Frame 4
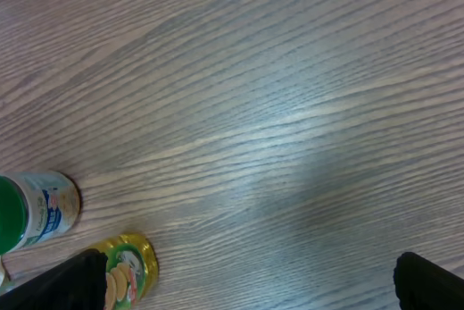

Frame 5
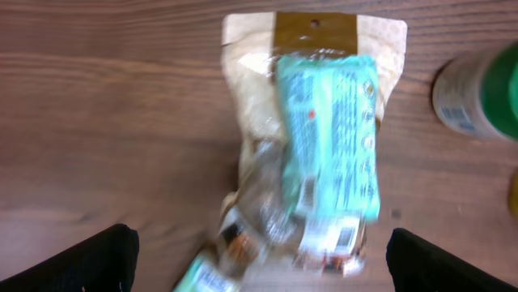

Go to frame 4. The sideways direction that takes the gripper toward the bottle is left.
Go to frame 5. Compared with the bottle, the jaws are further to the left in the image.
